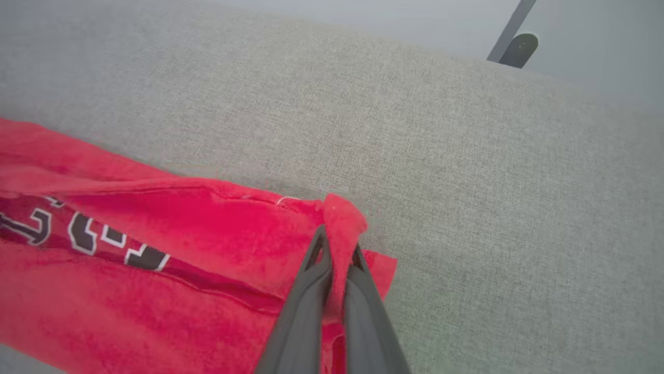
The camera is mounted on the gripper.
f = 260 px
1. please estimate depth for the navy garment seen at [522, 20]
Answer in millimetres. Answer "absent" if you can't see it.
absent
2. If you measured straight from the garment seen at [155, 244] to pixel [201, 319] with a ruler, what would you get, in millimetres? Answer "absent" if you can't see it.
55 mm or so.
